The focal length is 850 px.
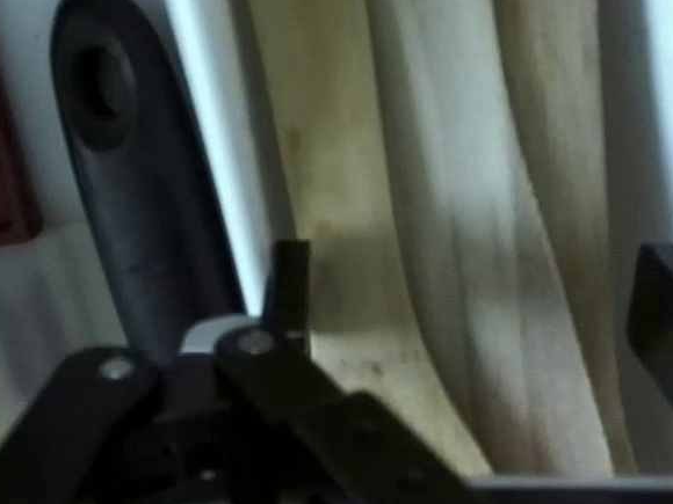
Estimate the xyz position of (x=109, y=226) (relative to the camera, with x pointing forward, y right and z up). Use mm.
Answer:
(176, -47, 5)

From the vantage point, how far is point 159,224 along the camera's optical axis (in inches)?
6.86

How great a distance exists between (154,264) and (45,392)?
69 mm

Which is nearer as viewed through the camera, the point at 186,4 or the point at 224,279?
the point at 186,4

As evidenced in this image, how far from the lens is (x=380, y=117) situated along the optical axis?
164mm

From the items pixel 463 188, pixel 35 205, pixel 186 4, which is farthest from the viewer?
pixel 35 205

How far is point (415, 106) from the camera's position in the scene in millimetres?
163

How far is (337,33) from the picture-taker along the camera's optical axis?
0.155 m

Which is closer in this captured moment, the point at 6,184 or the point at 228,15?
the point at 228,15

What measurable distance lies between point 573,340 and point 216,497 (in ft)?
0.279

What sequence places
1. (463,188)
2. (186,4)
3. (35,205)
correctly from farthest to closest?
1. (35,205)
2. (463,188)
3. (186,4)

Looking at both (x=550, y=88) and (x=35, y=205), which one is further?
(x=35, y=205)

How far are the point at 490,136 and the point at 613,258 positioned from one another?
0.043 m

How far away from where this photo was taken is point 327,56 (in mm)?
156

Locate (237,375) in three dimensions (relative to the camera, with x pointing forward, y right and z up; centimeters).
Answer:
(11.4, -1.3, -1.6)

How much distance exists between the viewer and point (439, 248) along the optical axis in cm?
17.1

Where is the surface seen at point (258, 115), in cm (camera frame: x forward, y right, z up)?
(16.2, -1.5, 2.6)

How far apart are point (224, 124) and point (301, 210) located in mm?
22

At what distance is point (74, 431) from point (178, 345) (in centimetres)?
8.2

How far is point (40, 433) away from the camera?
3.96 inches

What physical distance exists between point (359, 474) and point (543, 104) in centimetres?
9.9

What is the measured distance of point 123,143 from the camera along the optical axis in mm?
171

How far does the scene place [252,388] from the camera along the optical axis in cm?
11.1
